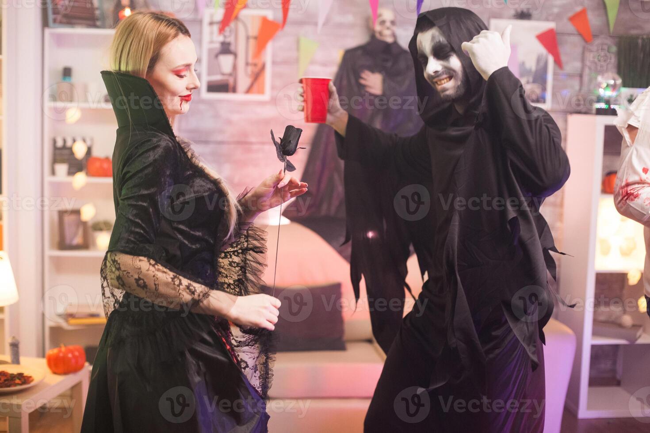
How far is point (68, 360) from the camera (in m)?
2.367
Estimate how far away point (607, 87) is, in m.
2.840
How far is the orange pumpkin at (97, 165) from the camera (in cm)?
288.7
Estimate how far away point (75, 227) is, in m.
2.949
